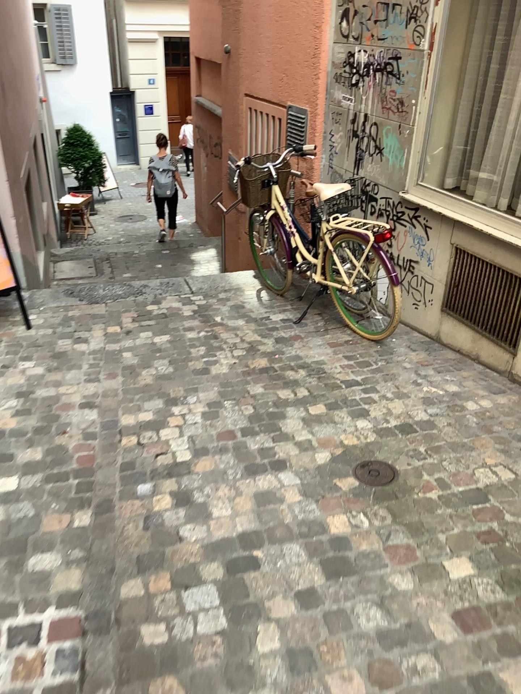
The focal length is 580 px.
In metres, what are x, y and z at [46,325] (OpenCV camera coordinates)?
(-1.48, -0.10, 4.00)

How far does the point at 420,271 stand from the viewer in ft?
11.9

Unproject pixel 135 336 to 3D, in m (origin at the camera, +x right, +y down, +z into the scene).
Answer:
(-0.82, -0.02, 3.81)

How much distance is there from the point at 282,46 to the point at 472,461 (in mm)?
3483

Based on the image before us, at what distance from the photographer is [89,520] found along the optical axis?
7.07 feet

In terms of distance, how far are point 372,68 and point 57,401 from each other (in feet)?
9.25

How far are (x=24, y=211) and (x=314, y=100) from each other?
239cm

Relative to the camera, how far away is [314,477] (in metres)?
2.37

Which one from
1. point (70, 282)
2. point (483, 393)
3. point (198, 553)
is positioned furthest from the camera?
point (70, 282)

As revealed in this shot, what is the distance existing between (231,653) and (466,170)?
2.96 metres

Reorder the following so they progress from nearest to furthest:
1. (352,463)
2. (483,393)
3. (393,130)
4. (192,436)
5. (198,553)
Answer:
(198,553), (352,463), (192,436), (483,393), (393,130)

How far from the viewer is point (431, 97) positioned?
3508mm

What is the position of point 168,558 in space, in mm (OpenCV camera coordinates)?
(-311, 748, 1971)

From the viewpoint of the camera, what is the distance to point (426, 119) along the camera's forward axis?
3.57 m

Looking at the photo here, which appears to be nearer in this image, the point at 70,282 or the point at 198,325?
the point at 198,325

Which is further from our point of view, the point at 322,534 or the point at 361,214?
the point at 361,214

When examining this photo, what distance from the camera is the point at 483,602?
5.75 ft

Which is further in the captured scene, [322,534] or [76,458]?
[76,458]

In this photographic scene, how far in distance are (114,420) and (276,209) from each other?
6.59 ft

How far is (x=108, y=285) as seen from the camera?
480 cm

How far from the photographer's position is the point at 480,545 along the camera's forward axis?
1970 millimetres

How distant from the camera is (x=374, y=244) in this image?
11.0 feet

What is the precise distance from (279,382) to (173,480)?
3.18ft
